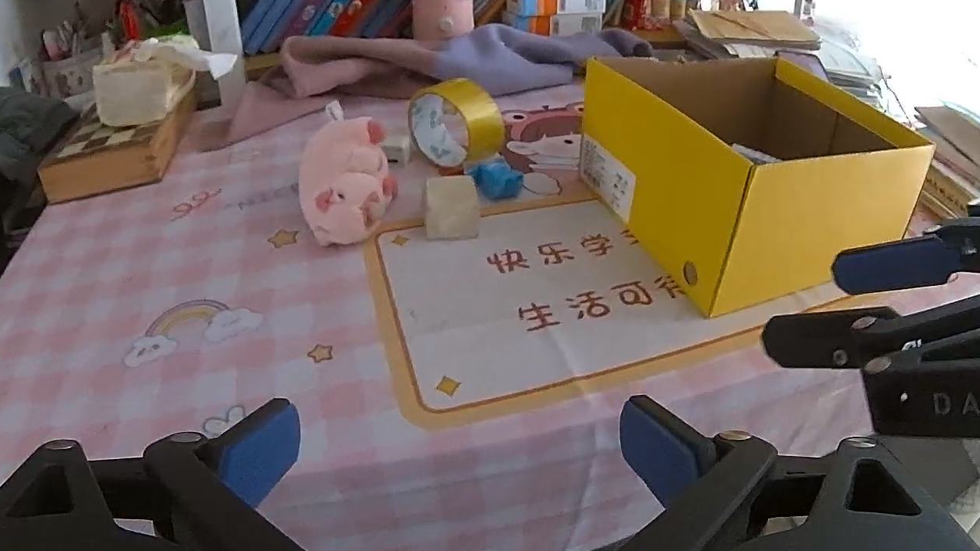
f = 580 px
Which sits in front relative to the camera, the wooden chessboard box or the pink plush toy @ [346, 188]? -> The pink plush toy.
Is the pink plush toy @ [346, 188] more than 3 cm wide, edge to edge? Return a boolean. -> True
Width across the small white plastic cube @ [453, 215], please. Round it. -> Roughly 4 cm.
